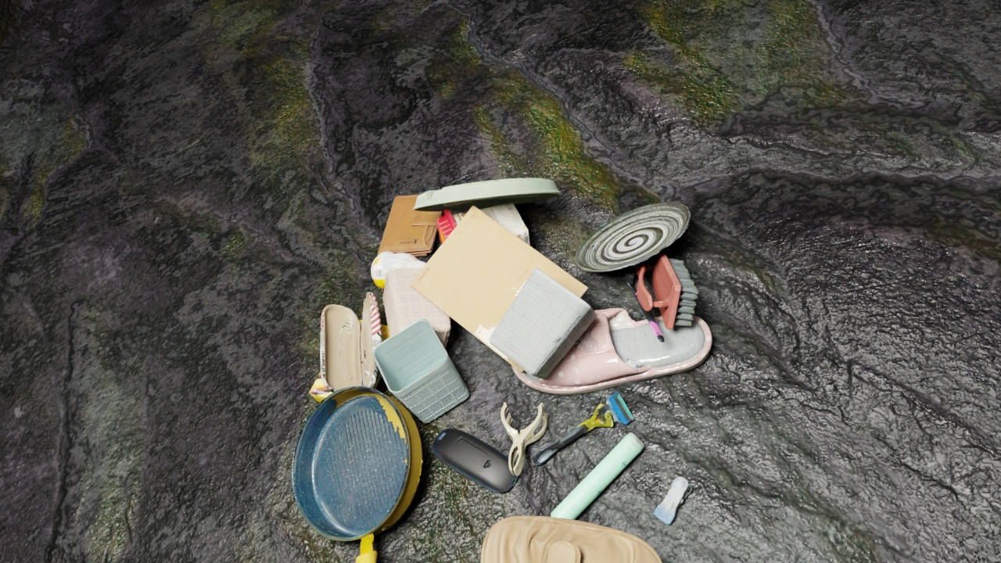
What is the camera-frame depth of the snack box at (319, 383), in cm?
109.8
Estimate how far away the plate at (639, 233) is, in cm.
105.0
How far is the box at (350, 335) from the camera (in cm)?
105.4
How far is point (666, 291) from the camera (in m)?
0.942
